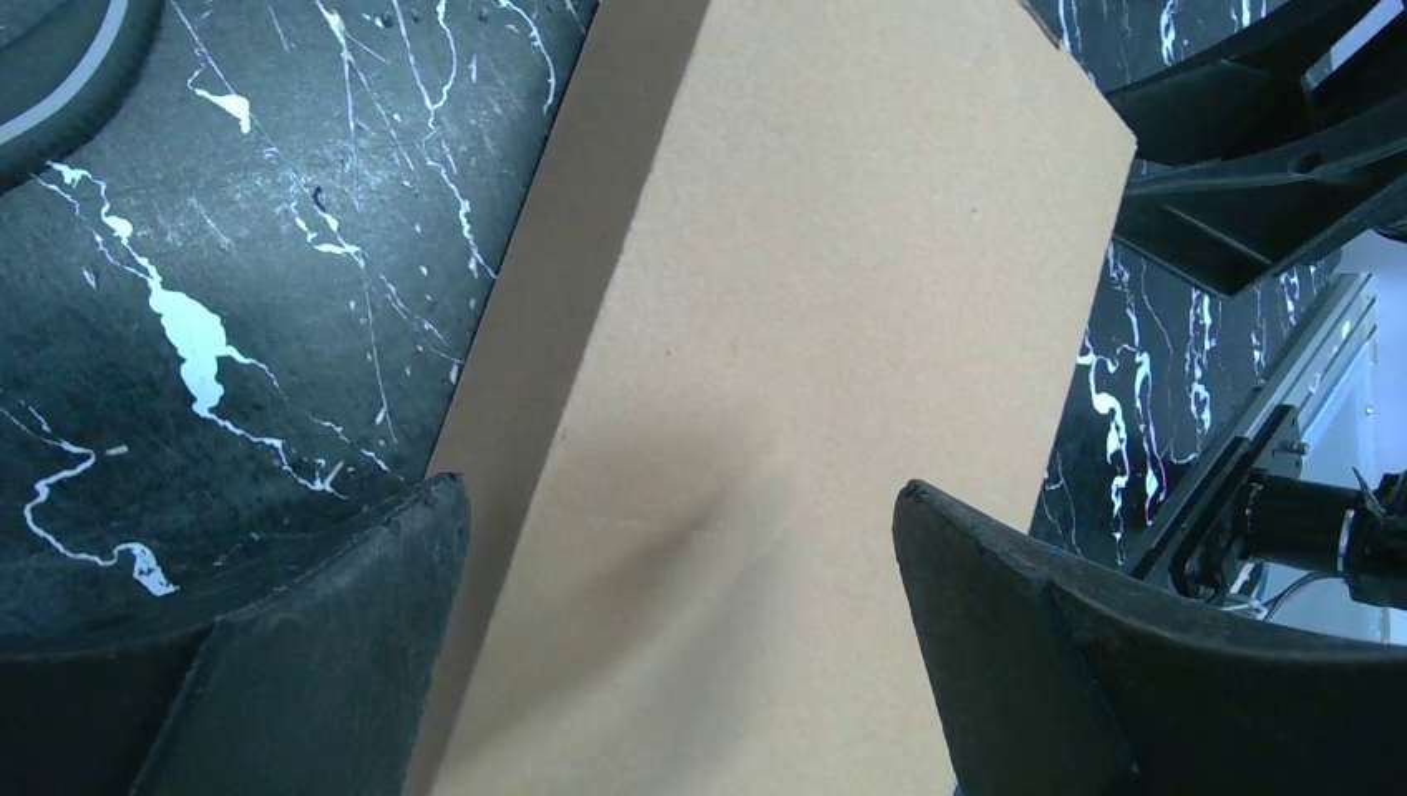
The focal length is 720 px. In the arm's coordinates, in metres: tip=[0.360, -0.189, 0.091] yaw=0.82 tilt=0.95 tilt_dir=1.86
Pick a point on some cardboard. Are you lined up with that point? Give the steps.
Cardboard: at (788, 307)
Going straight down, the gripper lands at: (652, 481)
Gap right in the image ~ 0.038 m
Gap up in the image ~ 0.038 m
Image right, in the arm's axes = (cos(yaw), sin(yaw)) = (cos(0.82), sin(0.82)) = (0.682, 0.731)
Image up, in the arm's axes = (-sin(yaw), cos(yaw)) = (-0.731, 0.682)
Move = gap right * image right + gap up * image up = 0.038 * (0.682, 0.731) + 0.038 * (-0.731, 0.682) = (-0.002, 0.054) m
Target = tip + move = (0.360, -0.189) + (-0.002, 0.054) = (0.358, -0.135) m
Length of the move = sqrt((-0.002)**2 + 0.054**2) = 0.054 m
Lined up (within 0.02 m)? 0.054 >= 0.02, so no
